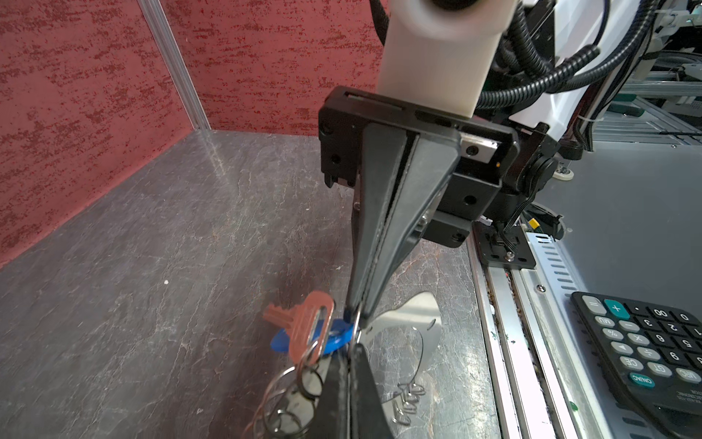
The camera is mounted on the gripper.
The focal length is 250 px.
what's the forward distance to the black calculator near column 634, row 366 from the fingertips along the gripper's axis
3.3 inches or so.

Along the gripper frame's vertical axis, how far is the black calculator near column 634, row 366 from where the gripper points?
It's 5.2 inches down.

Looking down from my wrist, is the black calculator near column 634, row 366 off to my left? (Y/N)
N.

